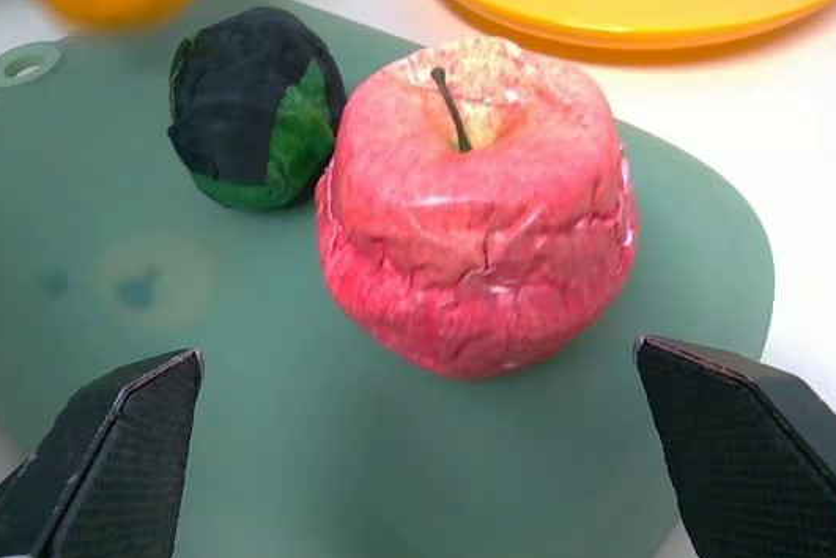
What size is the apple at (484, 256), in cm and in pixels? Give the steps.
True size ≈ 7.6 cm
Opposite edges: (433, 49), (513, 369)
Size in the image = √((513 - 433)² + (369 - 49)²) = 330 px
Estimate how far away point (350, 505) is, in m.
0.147
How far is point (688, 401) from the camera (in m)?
0.084
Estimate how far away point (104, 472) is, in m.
0.065
